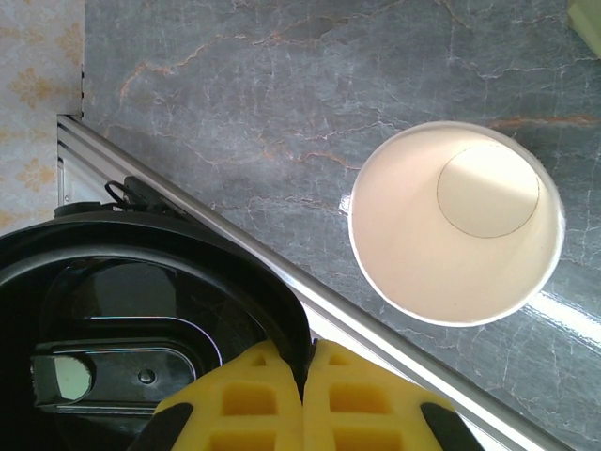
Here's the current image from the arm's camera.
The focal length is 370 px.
Looking through the camera, the black lid at pixel (141, 319) is about 10.2 centimetres away.
Comparing pixel (486, 210) and pixel (318, 264), the smaller distance from the camera belongs to pixel (486, 210).
The cup at pixel (455, 221) is at a depth of 25.2 centimetres.
